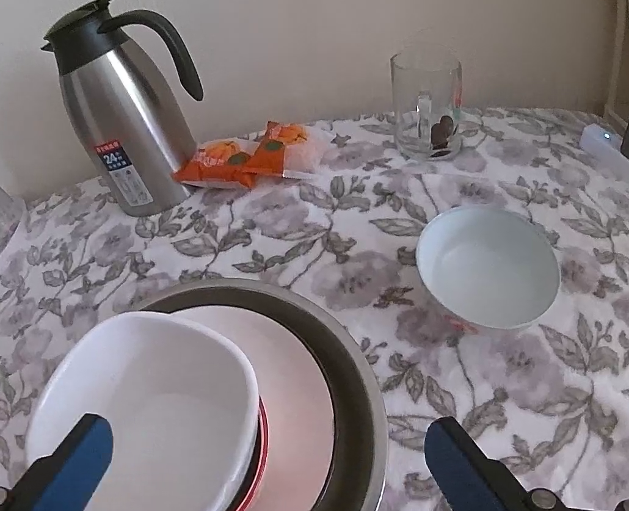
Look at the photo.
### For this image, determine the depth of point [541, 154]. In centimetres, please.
Close to 41.3 centimetres.

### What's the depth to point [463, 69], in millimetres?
I'd estimate 495 millimetres.

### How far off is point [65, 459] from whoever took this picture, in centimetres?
That's 6.6 centimetres.

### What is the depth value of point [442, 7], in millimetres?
It's about 429 millimetres away.

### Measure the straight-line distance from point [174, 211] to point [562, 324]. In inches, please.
Looks like 17.1 inches.

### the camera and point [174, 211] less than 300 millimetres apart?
No

